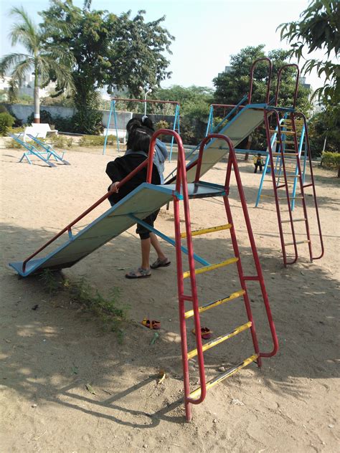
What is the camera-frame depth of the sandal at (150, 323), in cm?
329.5
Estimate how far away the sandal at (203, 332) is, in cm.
321.3
